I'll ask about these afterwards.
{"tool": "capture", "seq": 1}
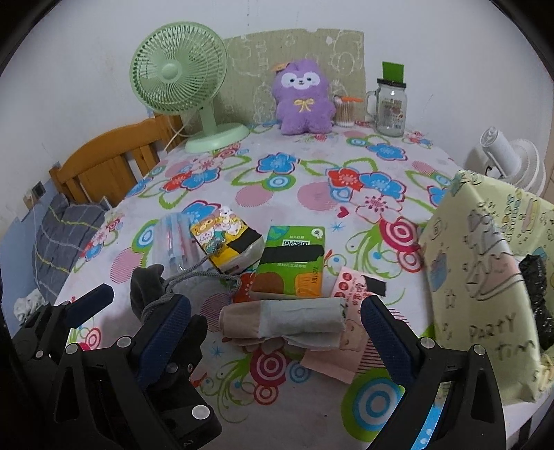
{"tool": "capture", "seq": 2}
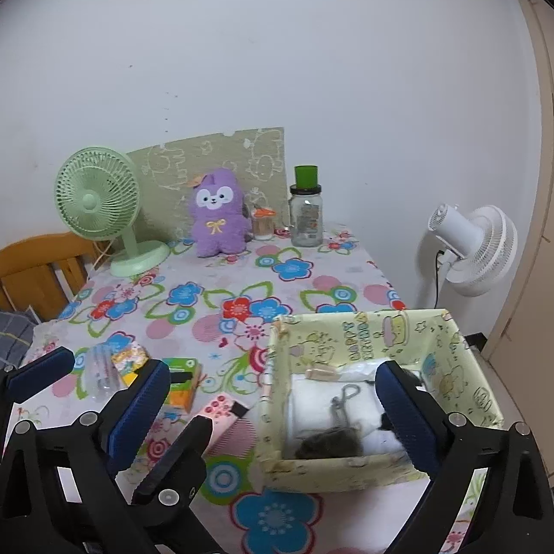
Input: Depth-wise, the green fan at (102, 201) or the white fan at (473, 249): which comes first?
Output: the green fan
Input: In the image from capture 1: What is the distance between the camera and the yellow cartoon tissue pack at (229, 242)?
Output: 195 millimetres
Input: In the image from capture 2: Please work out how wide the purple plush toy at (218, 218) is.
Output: 130 millimetres
